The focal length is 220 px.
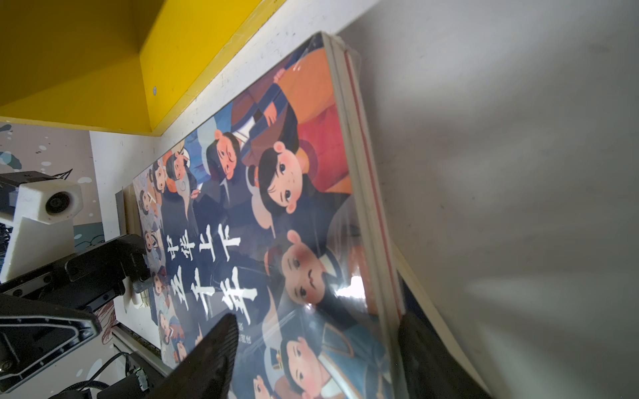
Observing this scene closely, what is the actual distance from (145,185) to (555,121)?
270mm

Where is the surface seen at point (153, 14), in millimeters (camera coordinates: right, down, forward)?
(-182, -188, 247)

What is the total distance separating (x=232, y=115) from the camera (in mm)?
119

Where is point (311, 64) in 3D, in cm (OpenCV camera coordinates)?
(-0.3, -4.8, 8.8)

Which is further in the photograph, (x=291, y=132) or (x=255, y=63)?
(x=255, y=63)

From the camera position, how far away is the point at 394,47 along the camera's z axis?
0.354 ft

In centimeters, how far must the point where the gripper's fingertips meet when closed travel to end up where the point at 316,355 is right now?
1.7

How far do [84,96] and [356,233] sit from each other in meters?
0.324

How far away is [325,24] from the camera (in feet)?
0.427

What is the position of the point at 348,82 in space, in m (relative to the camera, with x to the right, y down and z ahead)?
(0.012, -0.042, 0.089)

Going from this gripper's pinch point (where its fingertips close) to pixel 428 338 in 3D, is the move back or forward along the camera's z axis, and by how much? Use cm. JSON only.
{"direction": "back", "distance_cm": 1.7}

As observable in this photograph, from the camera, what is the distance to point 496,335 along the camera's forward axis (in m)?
0.094

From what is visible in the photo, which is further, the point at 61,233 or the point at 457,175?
the point at 61,233

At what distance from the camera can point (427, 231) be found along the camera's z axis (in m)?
0.107

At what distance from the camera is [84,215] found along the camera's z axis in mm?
603

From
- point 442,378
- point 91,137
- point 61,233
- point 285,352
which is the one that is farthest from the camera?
point 91,137

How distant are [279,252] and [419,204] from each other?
71 mm

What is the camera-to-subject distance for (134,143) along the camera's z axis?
366mm

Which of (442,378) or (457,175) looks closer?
(442,378)

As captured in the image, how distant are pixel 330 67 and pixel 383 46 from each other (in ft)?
0.149

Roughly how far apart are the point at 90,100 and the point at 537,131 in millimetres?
369

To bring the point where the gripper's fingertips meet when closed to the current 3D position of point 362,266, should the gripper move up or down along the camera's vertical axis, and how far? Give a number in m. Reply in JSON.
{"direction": "up", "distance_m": 0.026}

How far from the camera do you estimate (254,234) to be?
0.116 meters

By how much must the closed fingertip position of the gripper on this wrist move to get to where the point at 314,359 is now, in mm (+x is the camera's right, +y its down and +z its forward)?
(-1, 18, 6)

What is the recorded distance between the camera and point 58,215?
209 millimetres

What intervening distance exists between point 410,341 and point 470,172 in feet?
0.221

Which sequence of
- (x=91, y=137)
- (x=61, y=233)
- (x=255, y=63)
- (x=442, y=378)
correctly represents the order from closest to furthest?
1. (x=442, y=378)
2. (x=255, y=63)
3. (x=61, y=233)
4. (x=91, y=137)
